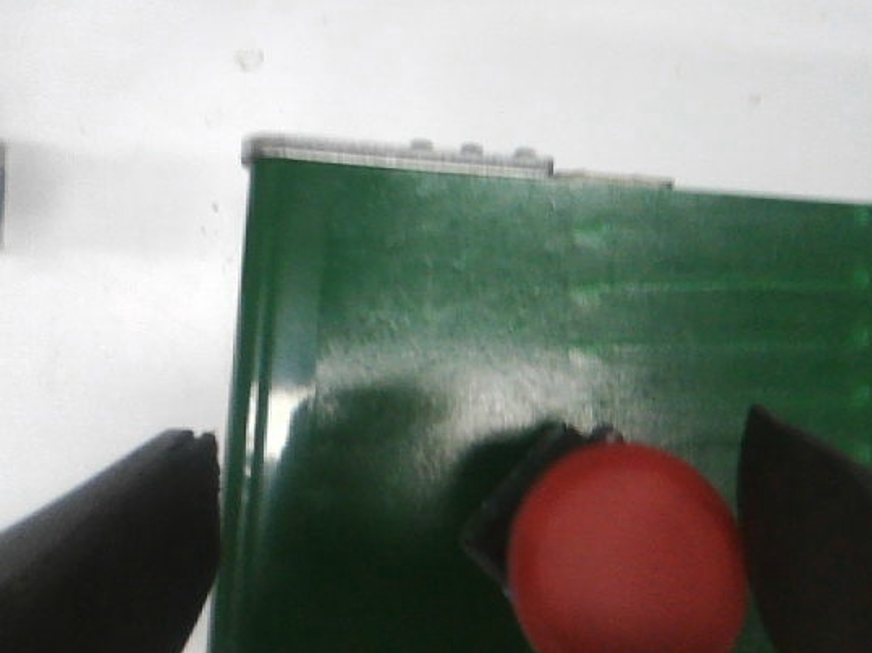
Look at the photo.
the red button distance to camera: 5 inches.
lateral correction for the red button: Right.
